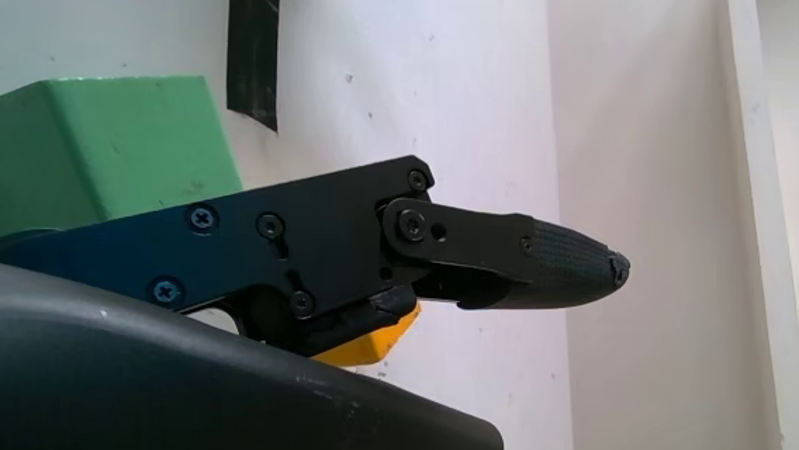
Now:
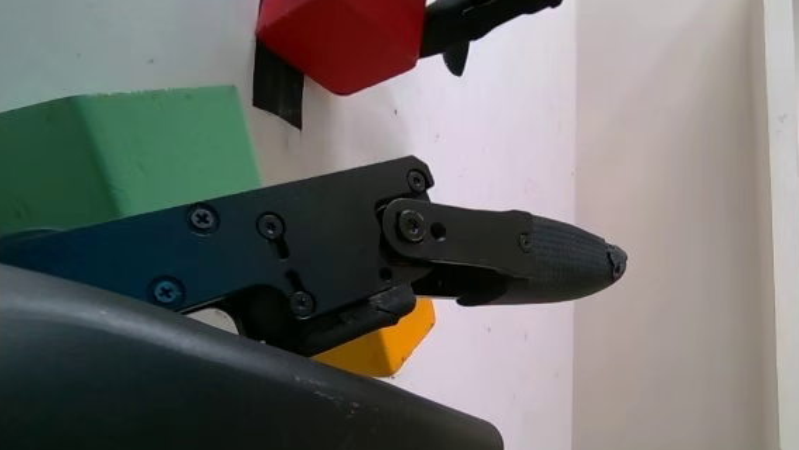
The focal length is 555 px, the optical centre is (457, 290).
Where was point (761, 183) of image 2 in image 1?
[741, 175]
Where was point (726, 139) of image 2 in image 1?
[703, 136]
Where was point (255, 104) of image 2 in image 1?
[229, 107]
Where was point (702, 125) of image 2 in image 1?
[679, 124]
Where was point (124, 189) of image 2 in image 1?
[100, 169]
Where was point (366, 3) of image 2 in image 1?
moved
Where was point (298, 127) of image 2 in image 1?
[274, 129]
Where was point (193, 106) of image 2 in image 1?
[164, 93]
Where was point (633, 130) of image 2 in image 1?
[612, 132]
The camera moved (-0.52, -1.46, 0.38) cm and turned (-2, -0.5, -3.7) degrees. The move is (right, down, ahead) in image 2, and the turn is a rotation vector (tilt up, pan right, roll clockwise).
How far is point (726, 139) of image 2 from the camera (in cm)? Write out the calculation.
In image 1: (703, 136)
Lens distortion: small
Corrected for the turn = (703, 136) rotated by (2, 0.5, 3.7) degrees = (721, 131)
Shift in y = 131 − 139 = -8 px, too small to triangulate
Estimated depth ≈ 87.6 cm
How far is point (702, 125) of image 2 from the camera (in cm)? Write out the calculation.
In image 1: (679, 124)
Lens distortion: small
Corrected for the turn = (679, 124) rotated by (2, 0.5, 3.7) degrees = (698, 117)
Shift in y = 117 − 125 = -8 px, too small to triangulate
Estimated depth ≈ 89.2 cm
